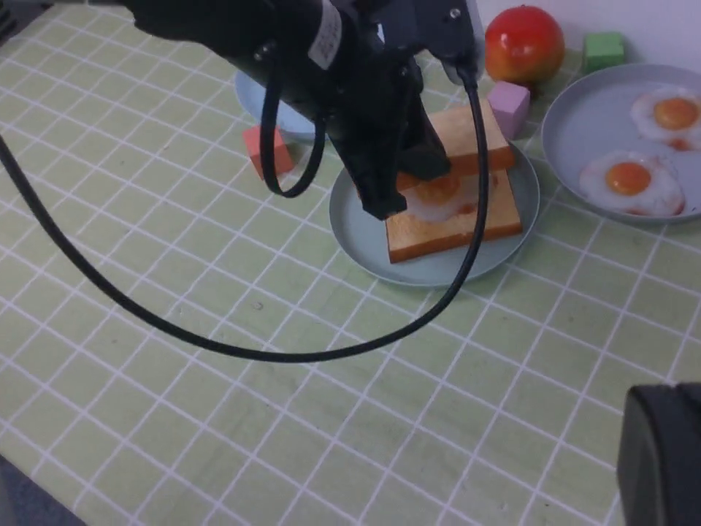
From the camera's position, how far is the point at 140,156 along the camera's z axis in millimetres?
715

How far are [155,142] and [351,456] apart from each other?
0.414 meters

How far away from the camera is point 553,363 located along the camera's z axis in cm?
49.2

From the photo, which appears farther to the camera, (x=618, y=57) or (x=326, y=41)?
(x=618, y=57)

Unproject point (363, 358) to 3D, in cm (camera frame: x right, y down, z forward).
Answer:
(1.0, 7.6, 53.0)

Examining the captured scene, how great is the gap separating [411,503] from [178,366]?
0.744ft

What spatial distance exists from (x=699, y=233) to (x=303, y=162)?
14.49 inches

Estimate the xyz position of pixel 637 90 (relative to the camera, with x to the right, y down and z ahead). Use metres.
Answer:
(0.274, -0.165, 0.620)

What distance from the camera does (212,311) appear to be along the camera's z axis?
1.924ft

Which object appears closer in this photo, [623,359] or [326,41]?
[326,41]

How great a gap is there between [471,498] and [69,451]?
31.5cm

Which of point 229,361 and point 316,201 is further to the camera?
point 316,201

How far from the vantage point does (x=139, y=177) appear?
0.698 m

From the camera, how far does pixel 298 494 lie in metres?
0.479

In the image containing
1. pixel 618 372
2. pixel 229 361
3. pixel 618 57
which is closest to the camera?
pixel 618 372

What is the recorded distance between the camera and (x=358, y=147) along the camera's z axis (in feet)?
1.384

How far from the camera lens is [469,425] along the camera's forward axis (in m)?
0.480

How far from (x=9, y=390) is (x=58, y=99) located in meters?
0.366

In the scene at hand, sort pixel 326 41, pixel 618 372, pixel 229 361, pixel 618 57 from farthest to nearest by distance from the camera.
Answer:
pixel 618 57
pixel 229 361
pixel 618 372
pixel 326 41

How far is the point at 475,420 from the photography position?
1.579ft

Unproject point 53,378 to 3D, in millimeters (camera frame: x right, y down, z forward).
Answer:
(-249, 98, 581)

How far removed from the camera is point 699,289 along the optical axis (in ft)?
1.639

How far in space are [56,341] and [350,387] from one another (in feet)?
0.890
